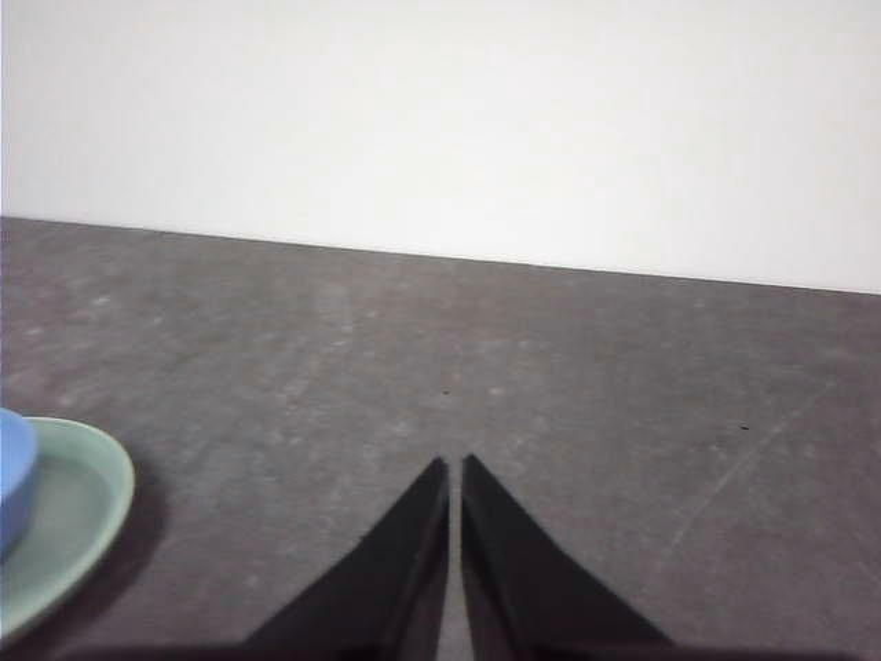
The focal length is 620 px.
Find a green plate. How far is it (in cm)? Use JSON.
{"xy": [84, 471], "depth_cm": 39.9}
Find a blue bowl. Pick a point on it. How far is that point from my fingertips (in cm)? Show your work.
Where the fingertips would meet: pixel (456, 477), depth ≈ 12.3 cm
Blue bowl: pixel (17, 433), depth ≈ 34.7 cm
Forward = object depth - fingertip depth = 34.7 - 12.3 = 22.4 cm
Right of the fingertips ≈ -24.3 cm
Down from the fingertips ≈ 2.9 cm
Distance = sqrt(forward^2 + right^2 + down^2) = sqrt(22.4^2 + (-24.3)^2 + 2.9^2) = 33.2 cm
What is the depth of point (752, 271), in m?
0.71
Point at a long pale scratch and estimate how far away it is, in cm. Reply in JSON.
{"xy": [808, 402], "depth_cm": 50.5}
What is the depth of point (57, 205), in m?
0.81
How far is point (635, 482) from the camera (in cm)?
41.3
